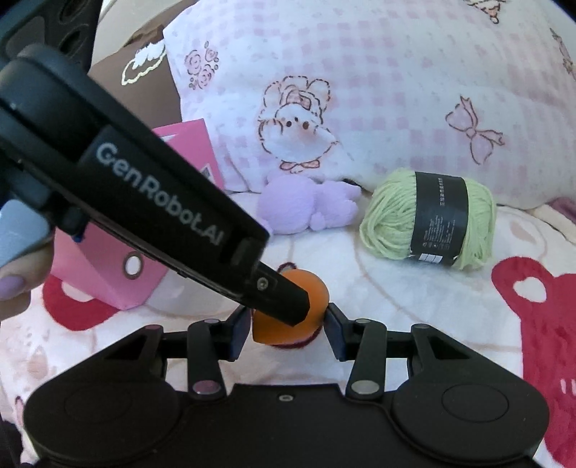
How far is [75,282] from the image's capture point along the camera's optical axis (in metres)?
0.237

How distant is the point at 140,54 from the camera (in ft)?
1.289

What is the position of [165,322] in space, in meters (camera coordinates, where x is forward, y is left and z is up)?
(0.211, 0.104, -0.063)

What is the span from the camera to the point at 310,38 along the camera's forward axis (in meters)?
0.260

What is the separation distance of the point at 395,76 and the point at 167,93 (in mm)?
390

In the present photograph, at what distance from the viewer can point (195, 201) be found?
0.173 ft

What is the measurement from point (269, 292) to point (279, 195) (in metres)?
0.174

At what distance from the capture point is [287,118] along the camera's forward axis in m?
0.287

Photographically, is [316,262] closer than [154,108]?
Yes

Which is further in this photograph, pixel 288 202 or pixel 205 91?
pixel 205 91

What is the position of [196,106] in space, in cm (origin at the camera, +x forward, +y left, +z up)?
(34.2, 13.2, 21.3)

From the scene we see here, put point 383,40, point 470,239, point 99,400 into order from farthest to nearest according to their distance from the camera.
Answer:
point 383,40 > point 470,239 > point 99,400

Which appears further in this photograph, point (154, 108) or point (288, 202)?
point (154, 108)

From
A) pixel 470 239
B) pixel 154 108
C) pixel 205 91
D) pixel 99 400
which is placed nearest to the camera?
pixel 99 400

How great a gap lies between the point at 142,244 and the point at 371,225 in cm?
18.6

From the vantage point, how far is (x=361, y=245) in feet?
0.783

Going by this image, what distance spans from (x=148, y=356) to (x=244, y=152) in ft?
0.943

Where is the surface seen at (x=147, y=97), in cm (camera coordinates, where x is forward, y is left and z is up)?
(41.4, 27.1, 29.8)

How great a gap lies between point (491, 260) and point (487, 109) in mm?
167

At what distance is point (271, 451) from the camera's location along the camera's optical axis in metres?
0.039

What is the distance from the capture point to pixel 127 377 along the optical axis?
0.055 meters

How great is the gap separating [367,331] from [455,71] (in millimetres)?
307

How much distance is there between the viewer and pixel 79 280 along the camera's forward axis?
22.2 cm
